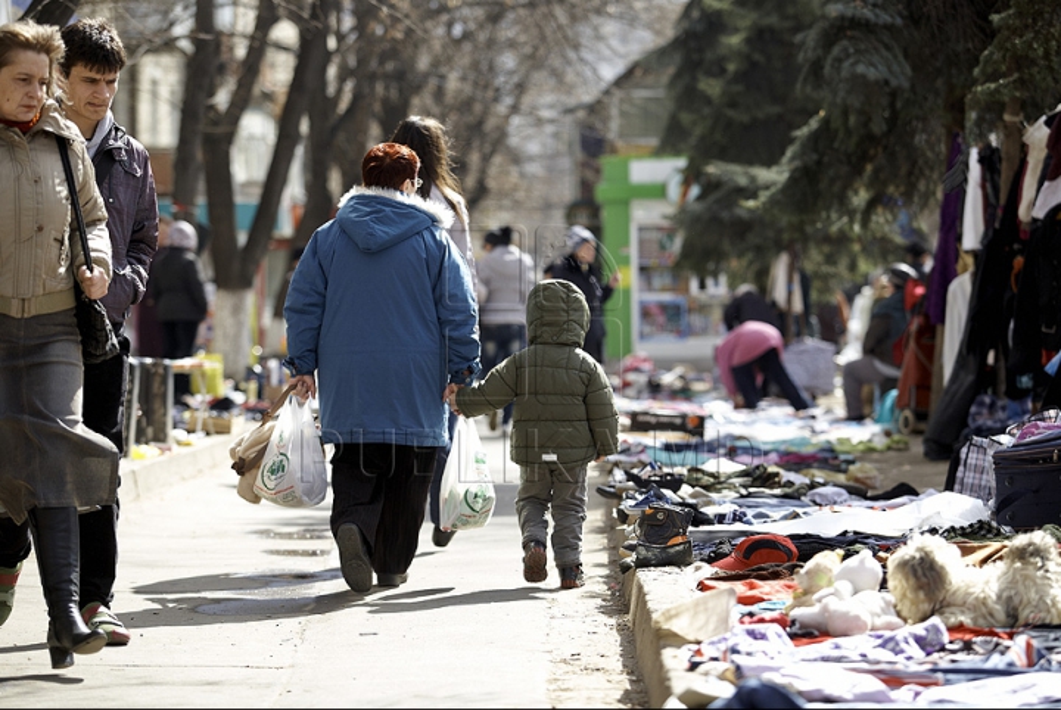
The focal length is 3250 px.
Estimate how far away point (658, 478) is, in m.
19.06
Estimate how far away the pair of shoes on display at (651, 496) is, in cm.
1679.7
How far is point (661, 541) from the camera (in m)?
14.04
